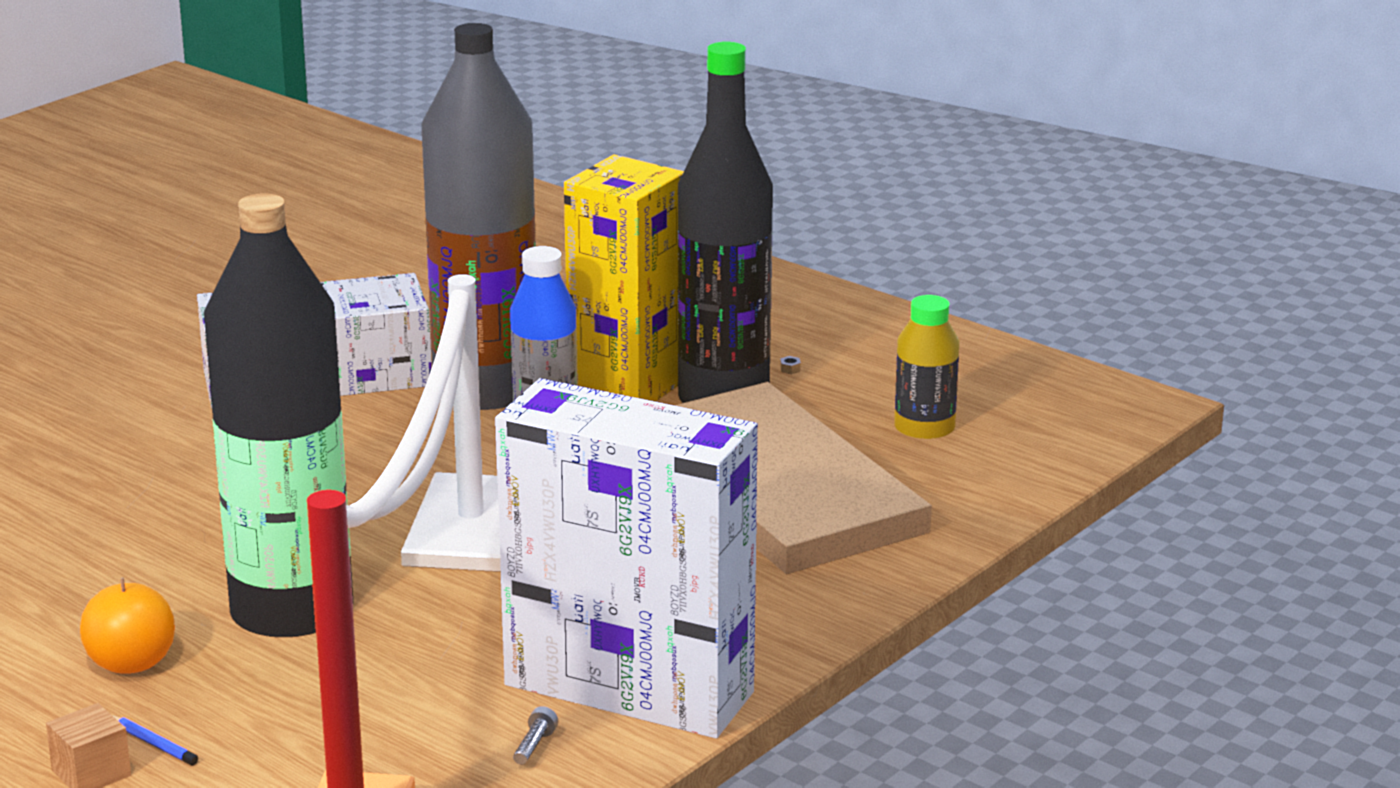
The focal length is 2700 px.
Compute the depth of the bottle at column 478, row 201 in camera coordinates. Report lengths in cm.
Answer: Somewhere near 212 centimetres.
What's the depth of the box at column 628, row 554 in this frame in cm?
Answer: Estimated at 174 centimetres.
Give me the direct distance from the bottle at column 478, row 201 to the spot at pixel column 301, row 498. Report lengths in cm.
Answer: Best guess: 37 centimetres.
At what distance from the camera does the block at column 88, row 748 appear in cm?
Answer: Around 171 centimetres.
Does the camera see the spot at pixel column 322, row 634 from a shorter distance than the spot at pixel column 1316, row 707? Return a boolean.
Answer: True
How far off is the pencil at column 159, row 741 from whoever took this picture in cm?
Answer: The camera is 176 centimetres from the pencil at column 159, row 741.
